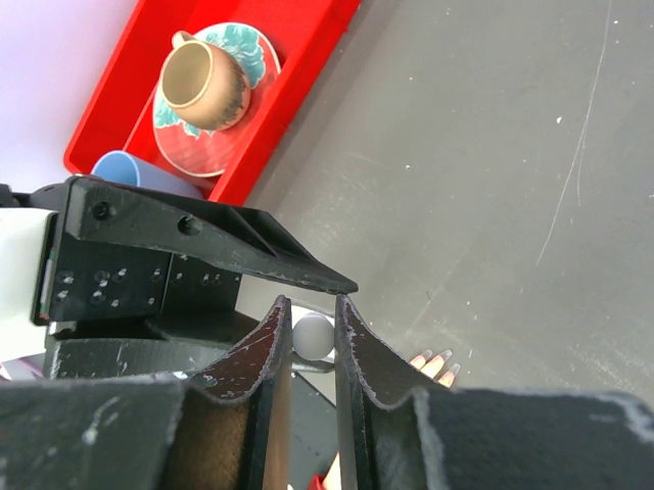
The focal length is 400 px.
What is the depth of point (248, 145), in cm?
46.5
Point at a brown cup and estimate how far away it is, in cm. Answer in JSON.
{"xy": [209, 74], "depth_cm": 46.0}
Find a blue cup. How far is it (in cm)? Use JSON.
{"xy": [119, 167], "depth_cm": 49.4}
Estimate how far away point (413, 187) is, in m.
0.464
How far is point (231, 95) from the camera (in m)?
0.484
